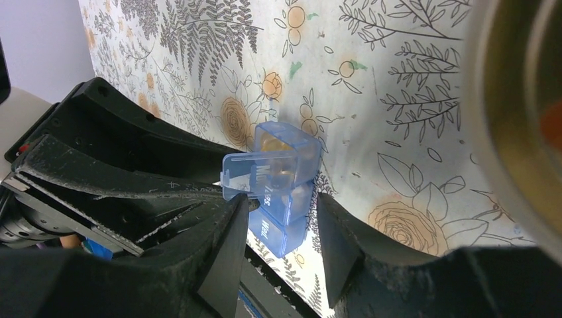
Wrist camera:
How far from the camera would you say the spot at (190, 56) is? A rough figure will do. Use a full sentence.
From the viewpoint of this photo, the spot at (190, 56) is 25 centimeters away.

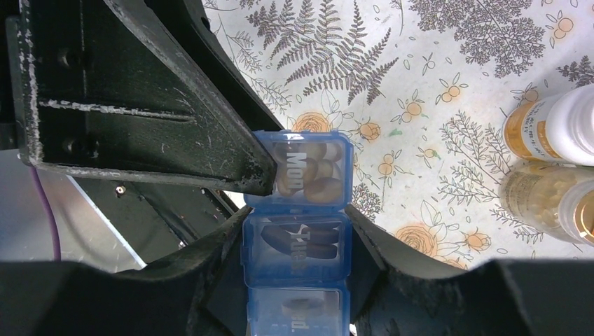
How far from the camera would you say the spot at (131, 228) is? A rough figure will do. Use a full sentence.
From the viewpoint of this photo, the spot at (131, 228) is 36 centimeters away.

